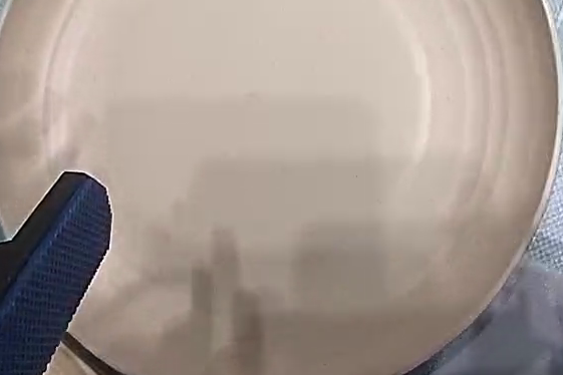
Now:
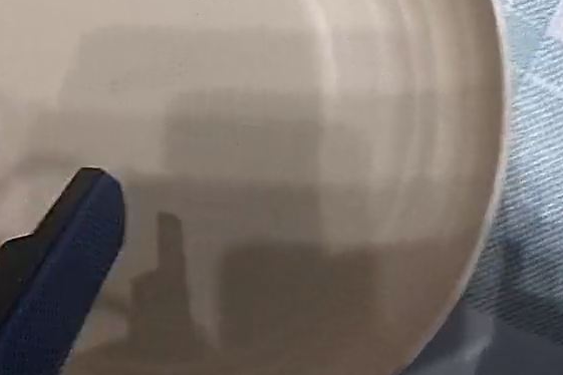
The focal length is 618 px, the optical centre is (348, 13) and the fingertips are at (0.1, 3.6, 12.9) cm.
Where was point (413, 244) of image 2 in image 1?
[493, 211]
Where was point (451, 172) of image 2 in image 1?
[522, 149]
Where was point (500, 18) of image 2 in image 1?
[553, 29]
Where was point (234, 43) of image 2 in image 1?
[346, 61]
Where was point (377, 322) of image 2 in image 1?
[448, 287]
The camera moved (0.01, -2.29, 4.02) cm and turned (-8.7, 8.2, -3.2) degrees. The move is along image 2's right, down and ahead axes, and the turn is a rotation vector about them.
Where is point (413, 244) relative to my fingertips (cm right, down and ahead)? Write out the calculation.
Same point in image 1: (493, 211)
Lens distortion: noticeable, but triangulation still works here
With the camera's turn undone = (493, 211) rotated by (8.7, -8.2, 3.2) degrees = (390, 113)
Disparity in y = 113 − 244 = -131 px
Pixels from centre = 113 − 13 = 100 px
Depth = (focal length × move down − pixels from centre × move ahead) / disparity = (618 × (-2.29) − 100 × 4.02) / (-131) = (-1415.22 − 402) / (-131) = -1817.22 / (-131) = 13.9 cm
Right of the camera ≈ 1.5 cm
Down from the camera ≈ 5.5 cm
From the fingertips = (right, down, depth) − fingertips = (1.5, 5.5, 13.9) − (0.1, 3.6, 12.9) = (1.4, 1.9, 1.0) cm
Would closing now pinch that exact spot? no
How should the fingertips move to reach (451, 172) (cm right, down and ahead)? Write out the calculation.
Same point in image 1: (522, 149)
Lens distortion: small
With the camera's turn undone = (522, 149) rotated by (8.7, -8.2, 3.2) degrees = (422, 57)
Disparity in y = 57 − 172 = -115 px
Pixels from centre = 57 − 13 = 44 px
Depth = (focal length × move down − pixels from centre × move ahead) / disparity = (618 × (-2.29) − 44 × 4.02) / (-115) = (-1415.22 − 176.88) / (-115) = -1592.1 / (-115) = 13.8 cm
Right of the camera = (x − centre x) × depth / focal length = (451 − 348) × 13.8 / 618 = 2.3 cm
Down from the camera = (y − centre y) × depth / focal length = (172 − 13) × 13.8 / 618 = 3.6 cm
From the fingertips = (right, down, depth) − fingertips = (2.3, 3.6, 13.8) − (0.1, 3.6, 12.9) = (2.2, 0.0, 0.9) cm
Would closing now pinch that exact spot? maybe
